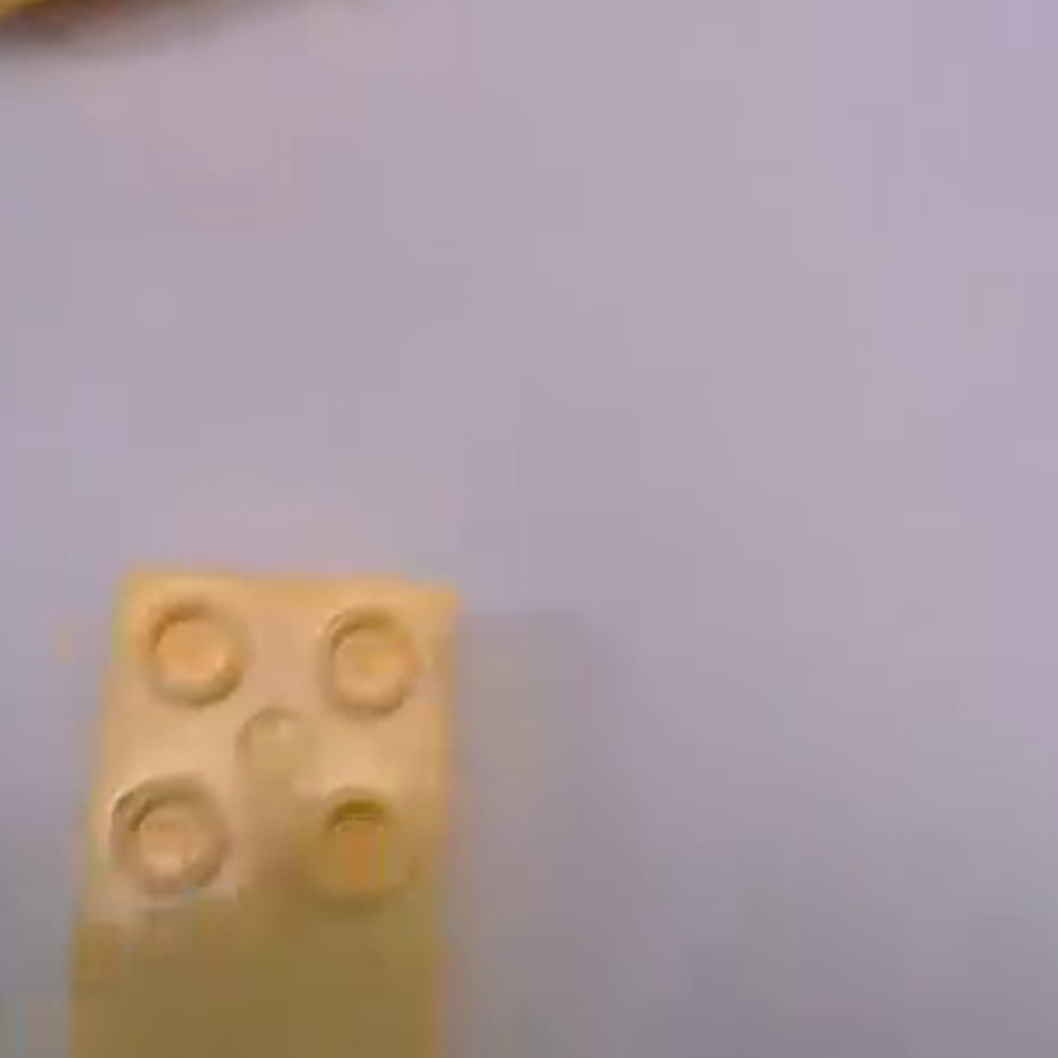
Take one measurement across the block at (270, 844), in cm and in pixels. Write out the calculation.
Actual span ≈ 3.1 cm
Edges: (83, 838), (446, 851)
Span in pixels = √((446 - 83)² + (851 - 838)²) = 363 px
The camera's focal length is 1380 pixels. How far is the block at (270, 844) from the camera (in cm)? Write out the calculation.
Distance from the camera = focal length · actual span / span in pixels = 1380 · 3.1 / 363 = 11.8 cm
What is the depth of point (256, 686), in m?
0.12
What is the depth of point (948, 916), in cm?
14.1
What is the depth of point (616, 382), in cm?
16.1
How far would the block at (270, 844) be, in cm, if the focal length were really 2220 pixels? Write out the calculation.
Distance from the camera = focal length · actual span / span in pixels = 2220 · 3.1 / 363 = 19.0 cm
